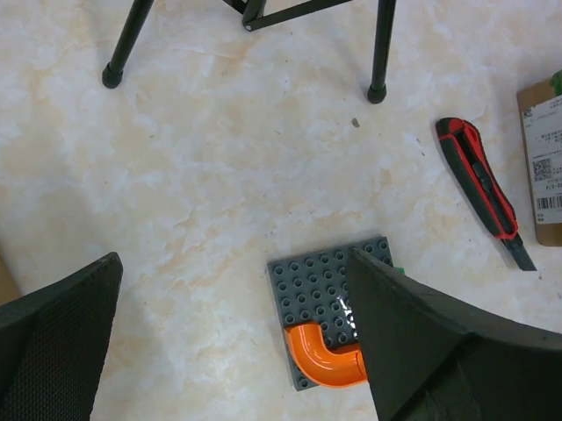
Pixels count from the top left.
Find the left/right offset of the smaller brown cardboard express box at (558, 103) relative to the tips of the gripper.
right: 32.7 centimetres
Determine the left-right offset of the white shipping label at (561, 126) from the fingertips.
right: 33.0 centimetres
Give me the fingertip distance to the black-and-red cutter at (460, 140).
36.5 centimetres
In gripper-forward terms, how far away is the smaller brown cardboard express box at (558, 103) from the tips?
24.8 centimetres
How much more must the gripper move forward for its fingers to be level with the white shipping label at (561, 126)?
23.0 centimetres
